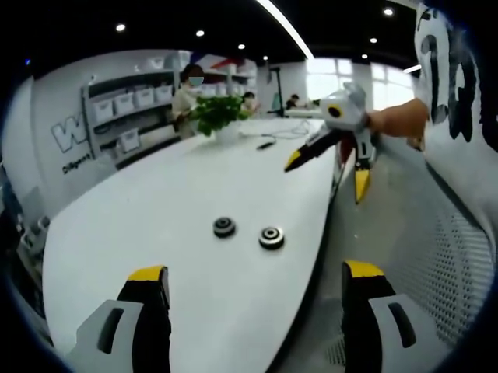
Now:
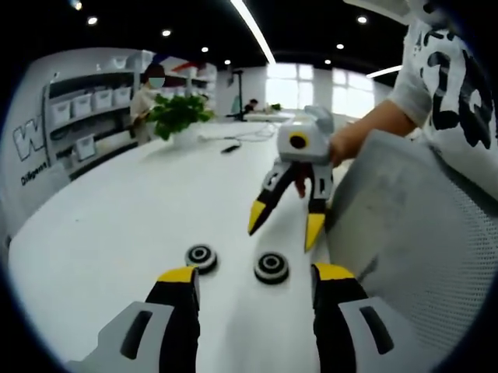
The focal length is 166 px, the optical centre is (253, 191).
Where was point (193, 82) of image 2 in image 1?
[233, 79]
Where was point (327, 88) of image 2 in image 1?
[367, 83]
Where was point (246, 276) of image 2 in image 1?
[253, 241]
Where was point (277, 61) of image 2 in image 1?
[315, 56]
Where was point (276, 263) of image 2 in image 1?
[274, 233]
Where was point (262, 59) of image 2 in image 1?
[300, 54]
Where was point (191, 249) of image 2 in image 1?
[218, 220]
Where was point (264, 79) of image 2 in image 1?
[305, 75]
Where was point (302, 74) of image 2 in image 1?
[341, 69]
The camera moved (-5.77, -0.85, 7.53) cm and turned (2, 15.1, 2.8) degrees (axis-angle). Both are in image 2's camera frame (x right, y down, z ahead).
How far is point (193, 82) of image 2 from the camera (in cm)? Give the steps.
Match in image 1: (233, 79)
Lens distortion: too large to triangulate
Depth ≈ 313.6 cm
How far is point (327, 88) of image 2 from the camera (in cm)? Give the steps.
Match in image 1: (367, 83)
Lens distortion: too large to triangulate
Depth ≈ 390.1 cm
